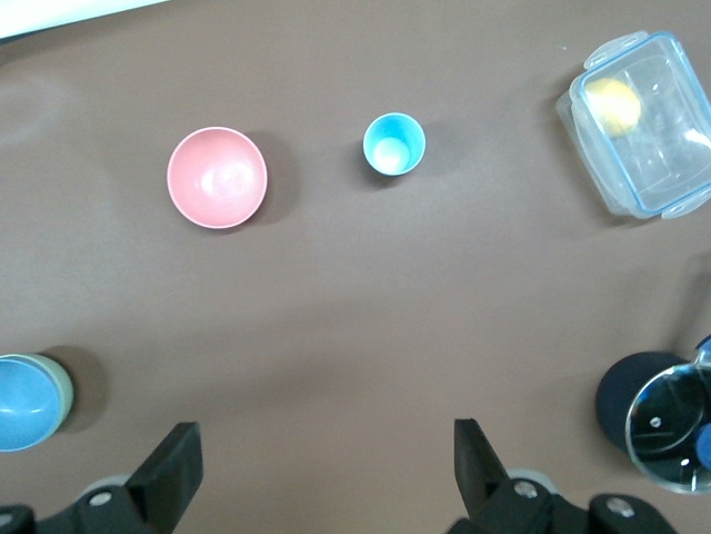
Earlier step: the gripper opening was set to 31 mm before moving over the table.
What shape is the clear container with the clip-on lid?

It is rectangular with rounded corners.

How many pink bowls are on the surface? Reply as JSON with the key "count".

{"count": 1}

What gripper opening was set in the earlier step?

The gripper opening was set to 31 mm.

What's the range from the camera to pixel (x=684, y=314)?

Roughly 61.8 cm.

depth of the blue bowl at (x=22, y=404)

Roughly 62.5 cm.

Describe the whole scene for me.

A plain grey-brown surface is seen from above with a pink bowl, a small blue cup, a clear lidded container holding something yellow, a blue bowl-like item at the left and a dark glass-topped vessel at the right. Two black gripper fingers reach in from the bottom edge.

